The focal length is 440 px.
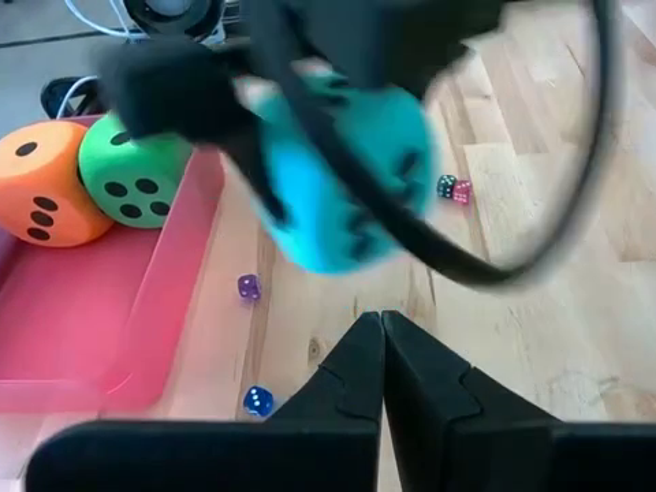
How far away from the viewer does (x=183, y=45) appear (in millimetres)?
161

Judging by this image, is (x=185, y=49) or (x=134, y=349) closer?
(x=185, y=49)

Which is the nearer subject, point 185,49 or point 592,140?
point 185,49

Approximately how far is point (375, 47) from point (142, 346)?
22.1 cm

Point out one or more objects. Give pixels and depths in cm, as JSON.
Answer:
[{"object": "green die", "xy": [134, 170], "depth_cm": 34.3}]

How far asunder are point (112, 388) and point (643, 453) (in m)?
0.280

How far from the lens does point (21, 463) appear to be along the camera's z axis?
0.279 metres

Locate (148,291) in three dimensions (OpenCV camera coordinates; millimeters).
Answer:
(-111, 28, 276)

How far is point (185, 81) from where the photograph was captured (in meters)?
0.158

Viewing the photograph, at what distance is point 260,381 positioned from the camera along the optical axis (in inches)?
11.35

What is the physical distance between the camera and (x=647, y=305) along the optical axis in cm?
27.8

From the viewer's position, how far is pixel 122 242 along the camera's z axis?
39.0cm

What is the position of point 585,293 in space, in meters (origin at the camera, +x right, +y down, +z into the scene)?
(0.173, 0.032, 0.290)

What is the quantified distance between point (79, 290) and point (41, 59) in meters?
3.050

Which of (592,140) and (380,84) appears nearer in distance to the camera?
(380,84)

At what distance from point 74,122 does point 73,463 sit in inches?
17.10

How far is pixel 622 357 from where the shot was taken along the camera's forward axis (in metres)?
0.260

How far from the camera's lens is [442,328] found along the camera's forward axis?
291 millimetres
